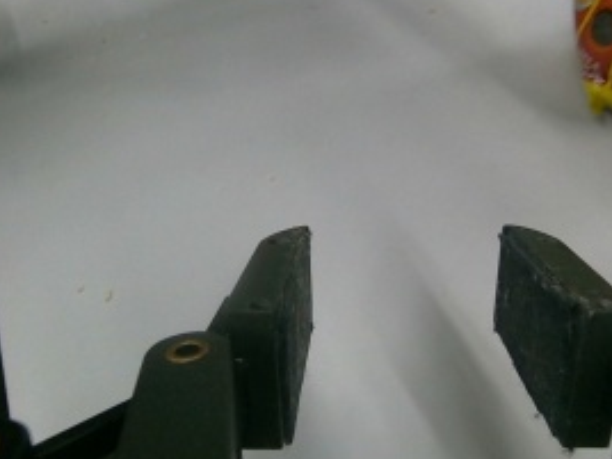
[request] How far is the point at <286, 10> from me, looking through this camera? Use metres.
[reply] 0.237 m
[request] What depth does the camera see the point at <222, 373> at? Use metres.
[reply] 0.063 m
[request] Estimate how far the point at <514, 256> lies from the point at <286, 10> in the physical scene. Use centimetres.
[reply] 19.1 cm
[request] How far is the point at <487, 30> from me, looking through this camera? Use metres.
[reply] 0.196 m
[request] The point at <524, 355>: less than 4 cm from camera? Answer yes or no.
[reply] no
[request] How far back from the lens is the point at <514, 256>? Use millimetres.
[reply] 86 mm
